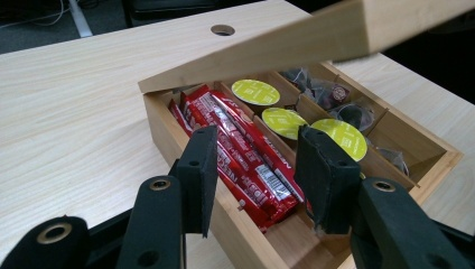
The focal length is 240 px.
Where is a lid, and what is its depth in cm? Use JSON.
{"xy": [345, 135], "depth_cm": 22.5}
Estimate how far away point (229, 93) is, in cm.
25.7
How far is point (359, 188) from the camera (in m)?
0.072
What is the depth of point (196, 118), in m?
0.235
